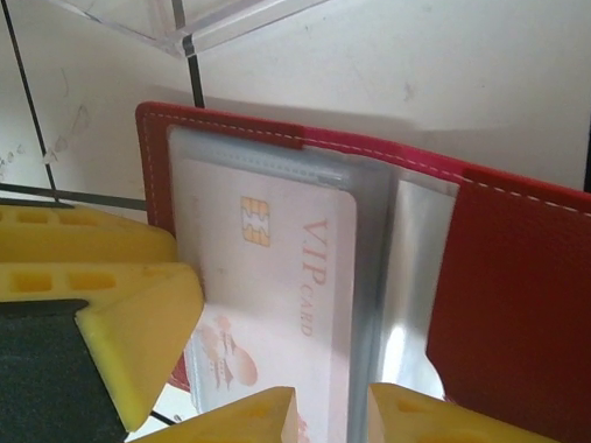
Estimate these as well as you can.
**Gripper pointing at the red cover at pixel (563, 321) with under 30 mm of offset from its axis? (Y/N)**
N

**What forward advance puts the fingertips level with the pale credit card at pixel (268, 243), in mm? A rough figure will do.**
31

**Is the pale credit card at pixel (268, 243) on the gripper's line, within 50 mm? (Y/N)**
Y

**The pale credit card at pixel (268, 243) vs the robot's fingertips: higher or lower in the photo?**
higher

